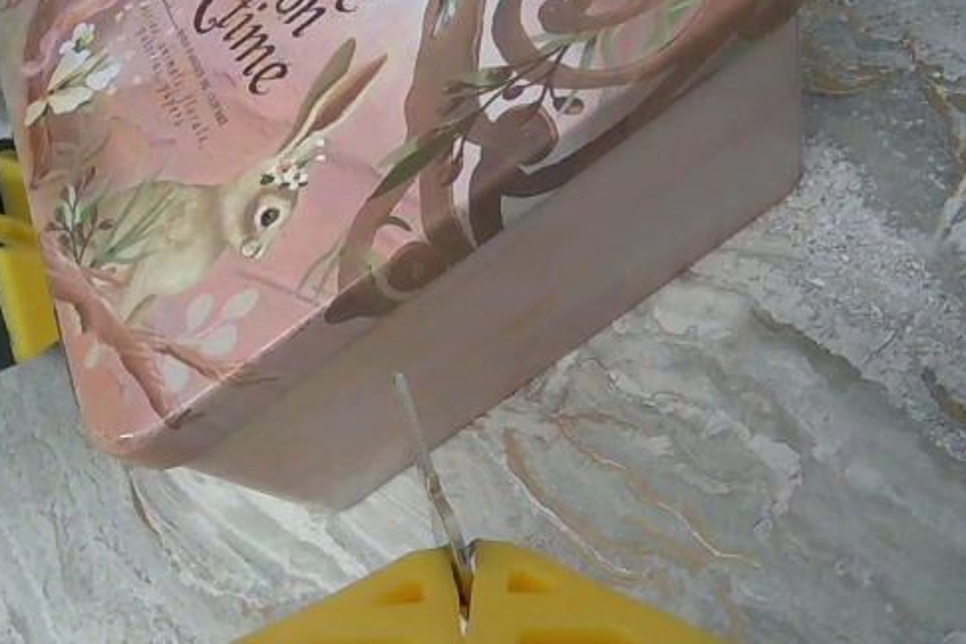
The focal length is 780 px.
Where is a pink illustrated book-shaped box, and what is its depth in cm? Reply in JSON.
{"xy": [378, 96], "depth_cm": 16.8}
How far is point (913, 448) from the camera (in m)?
0.176
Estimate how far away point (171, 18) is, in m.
0.213
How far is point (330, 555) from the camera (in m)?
0.222
